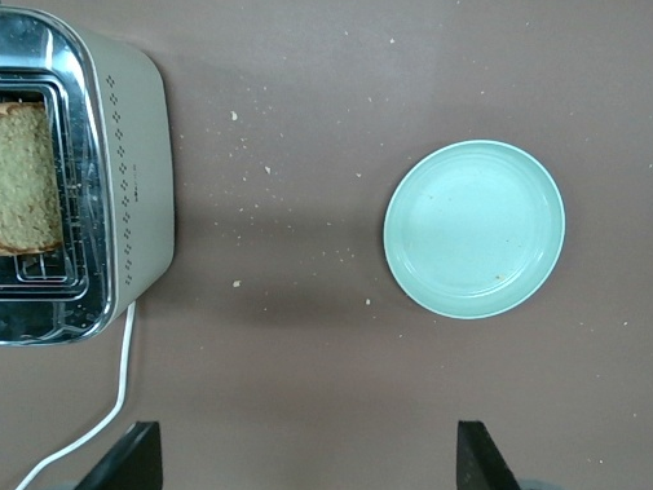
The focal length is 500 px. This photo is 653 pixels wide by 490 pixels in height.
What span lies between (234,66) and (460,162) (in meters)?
0.259

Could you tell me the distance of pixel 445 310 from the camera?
1.870 ft

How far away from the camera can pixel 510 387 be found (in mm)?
607

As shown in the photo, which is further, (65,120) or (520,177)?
(520,177)

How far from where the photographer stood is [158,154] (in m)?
0.487

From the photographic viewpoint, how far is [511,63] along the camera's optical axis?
1.697 ft

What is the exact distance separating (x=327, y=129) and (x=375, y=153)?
0.187 ft

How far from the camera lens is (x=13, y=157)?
0.353m

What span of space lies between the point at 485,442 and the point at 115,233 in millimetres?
337

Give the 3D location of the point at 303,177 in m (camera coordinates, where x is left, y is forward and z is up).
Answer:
(0.025, 0.547, 0.073)

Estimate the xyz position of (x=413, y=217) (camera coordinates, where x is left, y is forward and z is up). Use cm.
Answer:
(-9.6, 55.2, 3.0)

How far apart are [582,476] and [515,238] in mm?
341

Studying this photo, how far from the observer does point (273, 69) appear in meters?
0.520

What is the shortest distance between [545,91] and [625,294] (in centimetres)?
25.8

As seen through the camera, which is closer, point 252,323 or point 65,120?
point 65,120

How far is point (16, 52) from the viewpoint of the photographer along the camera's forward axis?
0.345 meters

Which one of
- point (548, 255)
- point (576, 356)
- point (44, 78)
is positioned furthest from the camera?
point (576, 356)

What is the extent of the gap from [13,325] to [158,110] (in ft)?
0.754

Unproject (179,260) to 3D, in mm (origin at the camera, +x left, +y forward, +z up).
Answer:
(165, 570, -17)

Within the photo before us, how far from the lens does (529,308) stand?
1.911 ft

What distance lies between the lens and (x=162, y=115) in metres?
0.503

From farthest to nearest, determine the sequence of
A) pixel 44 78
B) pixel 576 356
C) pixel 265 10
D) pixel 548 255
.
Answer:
pixel 576 356 > pixel 548 255 > pixel 265 10 > pixel 44 78

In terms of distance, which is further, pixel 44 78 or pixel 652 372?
pixel 652 372
